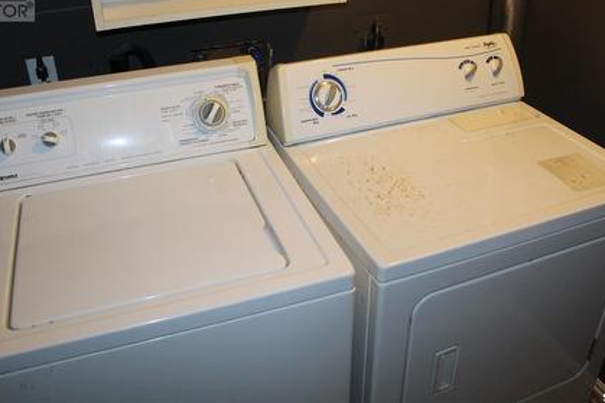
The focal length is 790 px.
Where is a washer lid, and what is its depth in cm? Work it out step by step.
Position in the image: (137, 241)
Edges: (16, 267), (262, 215)
Span in the image = √((262 − 16)² + (267 − 215)²) = 251 px
Actual span ≈ 49.8 cm
Depth = focal length × actual span ÷ span in the image = 790 × 49.8 ÷ 251 = 156.7 cm
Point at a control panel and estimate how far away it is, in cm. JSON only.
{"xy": [110, 123], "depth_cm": 177.1}
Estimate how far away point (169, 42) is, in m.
2.07
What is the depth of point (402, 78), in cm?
195.2
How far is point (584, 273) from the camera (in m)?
1.75
